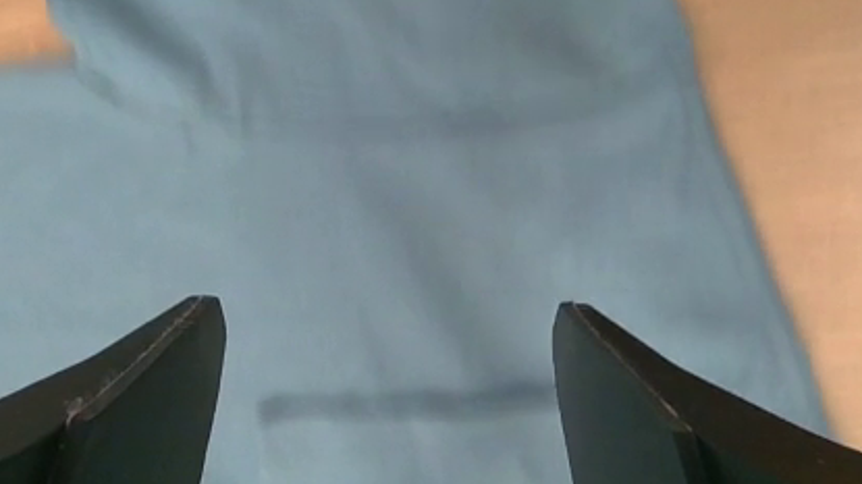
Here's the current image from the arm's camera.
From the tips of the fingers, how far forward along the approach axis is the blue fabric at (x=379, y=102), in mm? Roughly 139 mm ahead of the tips.
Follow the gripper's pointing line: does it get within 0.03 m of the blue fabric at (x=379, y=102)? no
